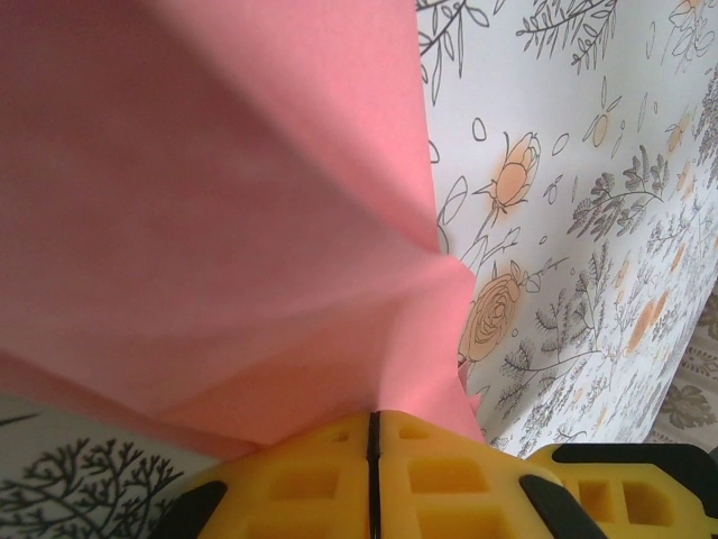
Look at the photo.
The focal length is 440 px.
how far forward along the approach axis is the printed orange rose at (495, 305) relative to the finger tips 34 mm
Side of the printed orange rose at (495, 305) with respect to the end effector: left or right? right
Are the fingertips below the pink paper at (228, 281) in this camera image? yes
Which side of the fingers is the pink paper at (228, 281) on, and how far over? left 19 mm
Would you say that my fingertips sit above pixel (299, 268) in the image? no
